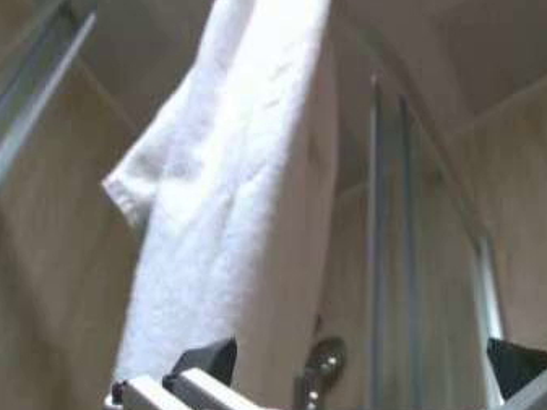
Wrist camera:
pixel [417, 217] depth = 84.6cm
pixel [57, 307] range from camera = 130.8cm
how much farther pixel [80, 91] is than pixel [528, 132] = 22.0cm
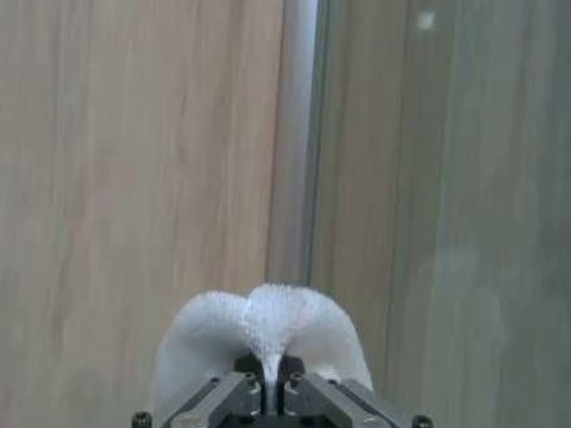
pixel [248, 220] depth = 43.0cm
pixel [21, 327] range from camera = 24.3cm
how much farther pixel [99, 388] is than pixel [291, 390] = 12.1cm
